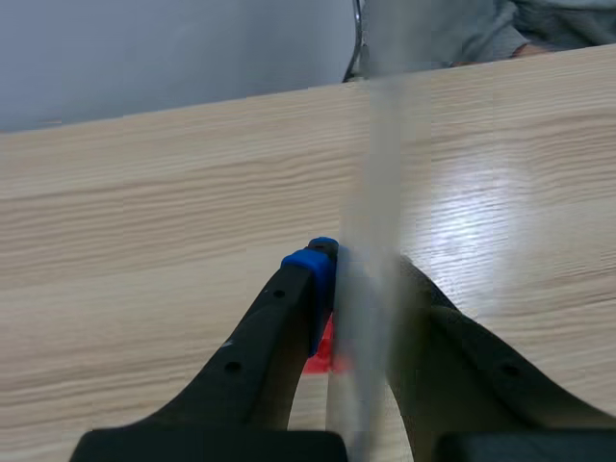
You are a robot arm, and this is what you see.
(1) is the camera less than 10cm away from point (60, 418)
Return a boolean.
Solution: false
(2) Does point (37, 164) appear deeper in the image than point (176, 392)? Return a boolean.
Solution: true
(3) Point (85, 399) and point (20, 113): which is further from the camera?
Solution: The farther one is point (20, 113).
